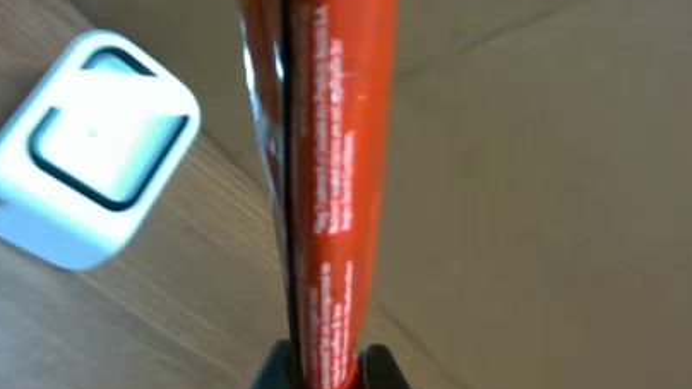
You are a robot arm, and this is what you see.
Between pixel column 48, row 187 and pixel column 155, row 19, the one that lies farther from the camera is pixel column 155, row 19.
The distance from the camera to pixel column 165, row 17 is 15.7 in.
Pixel column 458, row 28 lies at roughly 13.3 in from the camera.
The direct distance between pixel column 101, row 127 and pixel column 155, row 19 works out to 5.2 in.
Subtracting the depth of pixel column 526, row 0 from that of pixel column 602, row 160 gives 2.4 in.
